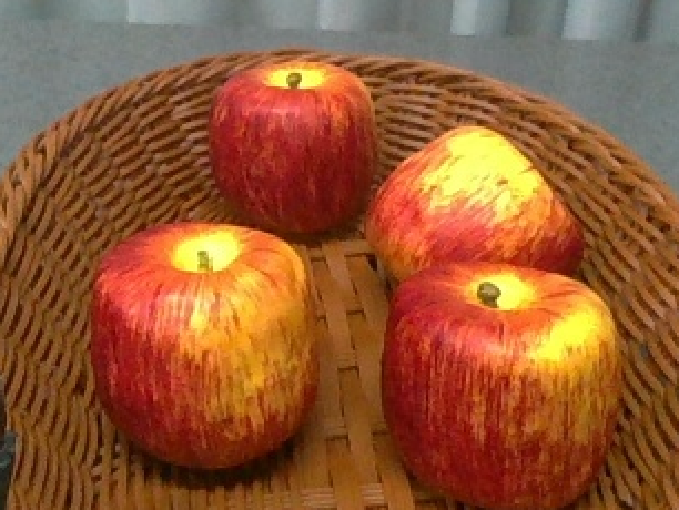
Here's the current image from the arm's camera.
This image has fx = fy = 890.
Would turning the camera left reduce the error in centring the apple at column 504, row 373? No
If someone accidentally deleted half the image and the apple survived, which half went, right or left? Left
